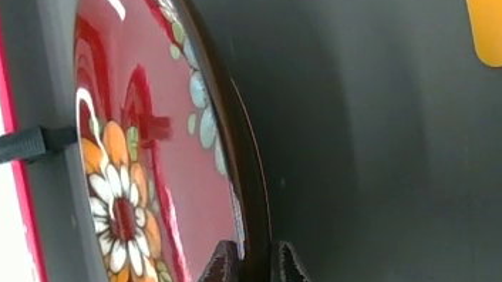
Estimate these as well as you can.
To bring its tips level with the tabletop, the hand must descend 0.024 metres.
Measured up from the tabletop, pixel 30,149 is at 0.024 metres.
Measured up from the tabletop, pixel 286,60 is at 0.000 metres.
